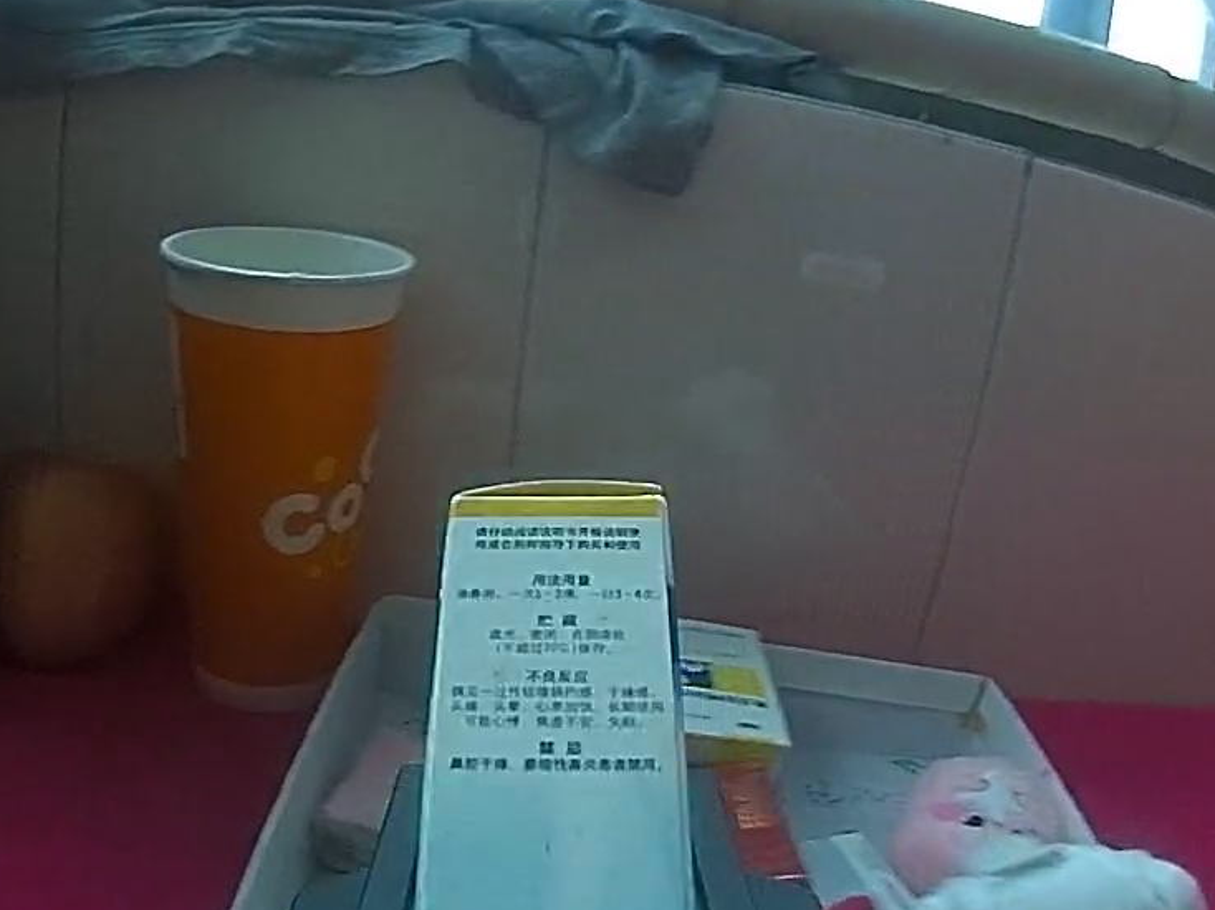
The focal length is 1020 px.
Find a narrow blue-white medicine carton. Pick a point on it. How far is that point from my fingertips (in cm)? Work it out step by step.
Where the fingertips would meet: at (554, 795), depth ≈ 13.1 cm
Narrow blue-white medicine carton: at (553, 819), depth ≈ 9.0 cm
Forward = object depth - fingertip depth = 9.0 - 13.1 = -4.1 cm
Right of the fingertips ≈ 0.0 cm
Down from the fingertips ≈ -0.9 cm
Straight-line distance = √(forward² + right² + down²) = √((-4.1)² + 0.0² + (-0.9)²) = 4.2 cm
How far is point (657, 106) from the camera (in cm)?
34.1
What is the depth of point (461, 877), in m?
0.087
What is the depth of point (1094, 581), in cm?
43.8
